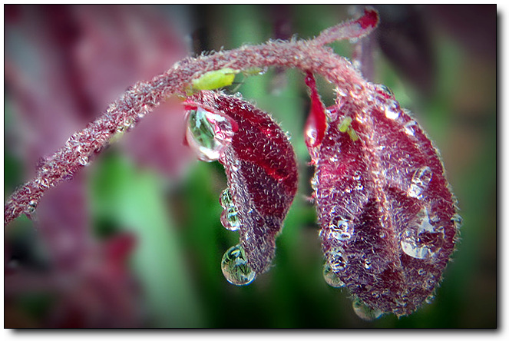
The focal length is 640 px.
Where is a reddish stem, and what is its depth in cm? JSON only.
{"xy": [173, 87], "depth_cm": 3.2}
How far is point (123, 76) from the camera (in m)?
0.05
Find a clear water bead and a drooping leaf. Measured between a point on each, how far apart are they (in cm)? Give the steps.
Clear water bead: pixel (208, 134), depth ~ 3.5 cm
Drooping leaf: pixel (381, 204), depth ~ 3.3 cm
Gap in the image plane ~ 1.0 cm
Depth gap = 3.5 - 3.3 = 0.2 cm
Straight-line distance = sqrt(gap in the image plane**2 + depth gap**2) = sqrt(1.0**2 + 0.2**2) = 1.0 cm
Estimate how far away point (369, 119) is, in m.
0.03
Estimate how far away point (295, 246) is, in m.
0.05
